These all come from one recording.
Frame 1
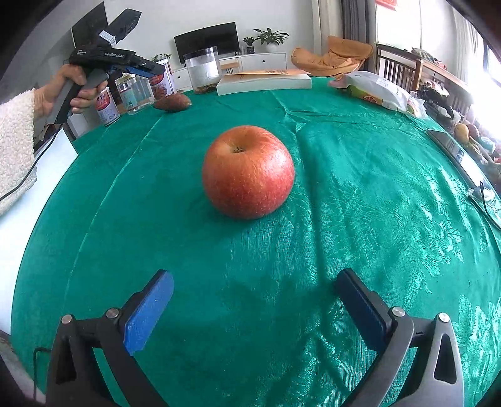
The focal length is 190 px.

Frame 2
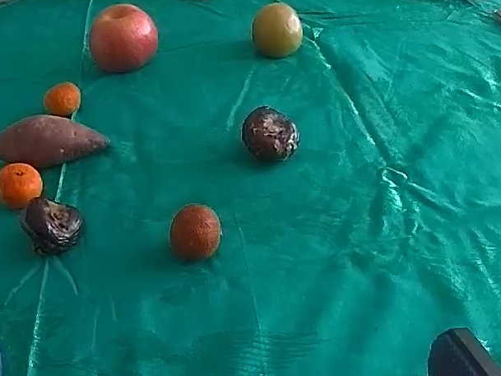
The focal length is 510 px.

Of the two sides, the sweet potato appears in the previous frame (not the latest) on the left.
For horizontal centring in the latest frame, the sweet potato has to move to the right.
